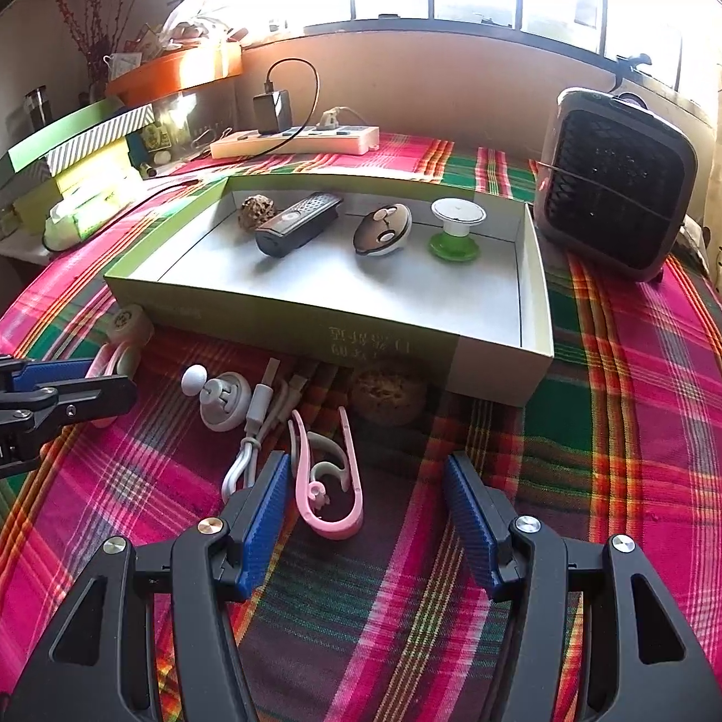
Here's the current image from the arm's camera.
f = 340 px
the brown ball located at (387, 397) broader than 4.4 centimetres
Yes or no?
no

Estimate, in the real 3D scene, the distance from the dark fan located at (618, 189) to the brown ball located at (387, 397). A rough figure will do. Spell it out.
twenty-one centimetres

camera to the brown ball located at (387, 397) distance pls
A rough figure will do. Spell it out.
twelve centimetres

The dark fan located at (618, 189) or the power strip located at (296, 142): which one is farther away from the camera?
the power strip

